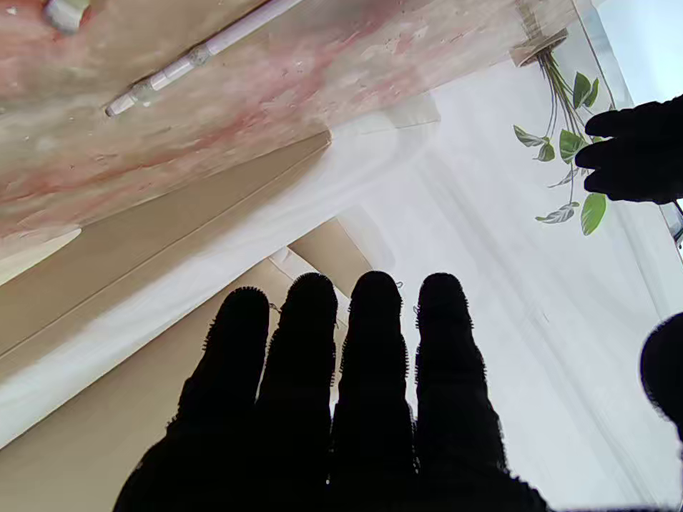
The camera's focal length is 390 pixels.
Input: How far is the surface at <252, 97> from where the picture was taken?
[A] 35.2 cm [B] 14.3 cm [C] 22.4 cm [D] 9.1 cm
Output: A
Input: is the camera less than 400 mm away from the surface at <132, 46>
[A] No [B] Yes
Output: B
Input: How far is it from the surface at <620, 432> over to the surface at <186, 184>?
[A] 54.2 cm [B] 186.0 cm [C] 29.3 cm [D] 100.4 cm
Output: D
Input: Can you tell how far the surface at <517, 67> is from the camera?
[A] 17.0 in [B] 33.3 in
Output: B
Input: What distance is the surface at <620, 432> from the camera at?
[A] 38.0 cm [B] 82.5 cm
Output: B
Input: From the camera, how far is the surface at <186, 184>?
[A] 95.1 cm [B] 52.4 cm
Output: B
